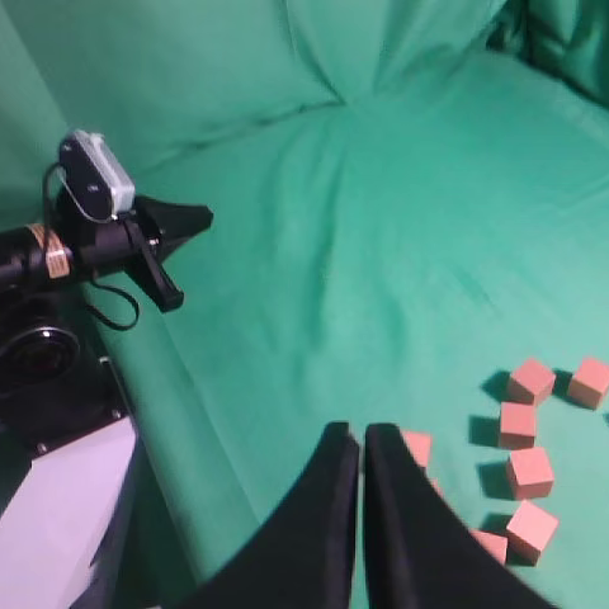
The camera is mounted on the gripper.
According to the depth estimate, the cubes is 50.5 centimeters from the camera.
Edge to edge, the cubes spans 3.5 centimeters.
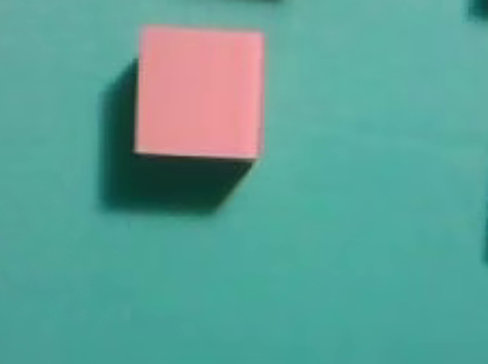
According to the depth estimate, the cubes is 25.2 centimeters from the camera.
